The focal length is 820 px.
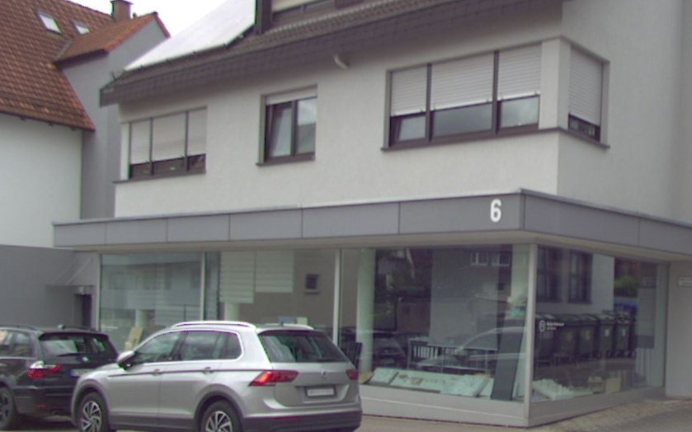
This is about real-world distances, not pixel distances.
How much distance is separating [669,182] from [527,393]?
544cm

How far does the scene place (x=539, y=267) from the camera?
39.1 feet

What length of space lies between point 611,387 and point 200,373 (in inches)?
296

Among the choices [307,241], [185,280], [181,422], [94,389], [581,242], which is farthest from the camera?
[185,280]

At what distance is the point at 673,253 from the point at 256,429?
835 centimetres

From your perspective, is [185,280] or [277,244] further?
[185,280]

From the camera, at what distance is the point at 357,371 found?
10.4 metres

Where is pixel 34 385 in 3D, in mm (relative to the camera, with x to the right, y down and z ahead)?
(-4754, 2574, 13372)

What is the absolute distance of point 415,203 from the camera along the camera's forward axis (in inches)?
493

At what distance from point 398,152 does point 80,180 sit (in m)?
16.6

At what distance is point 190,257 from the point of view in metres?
18.9

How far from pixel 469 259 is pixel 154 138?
32.6ft

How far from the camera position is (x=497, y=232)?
11.7 m

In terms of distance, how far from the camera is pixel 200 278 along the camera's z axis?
733 inches

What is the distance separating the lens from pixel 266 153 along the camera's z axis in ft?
57.7

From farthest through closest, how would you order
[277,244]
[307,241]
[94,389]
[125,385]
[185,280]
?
[185,280] → [277,244] → [307,241] → [94,389] → [125,385]

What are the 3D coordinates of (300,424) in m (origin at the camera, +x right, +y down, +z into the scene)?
(-0.51, 2.32, 9.41)

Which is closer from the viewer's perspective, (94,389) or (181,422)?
(181,422)

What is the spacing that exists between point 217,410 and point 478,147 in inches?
245

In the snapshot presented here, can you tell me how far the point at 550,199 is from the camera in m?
11.6

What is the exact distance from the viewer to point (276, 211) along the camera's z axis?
14814 millimetres

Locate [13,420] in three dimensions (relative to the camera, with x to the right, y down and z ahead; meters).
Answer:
(-5.07, 3.10, 13.34)

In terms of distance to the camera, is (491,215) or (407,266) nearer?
(491,215)
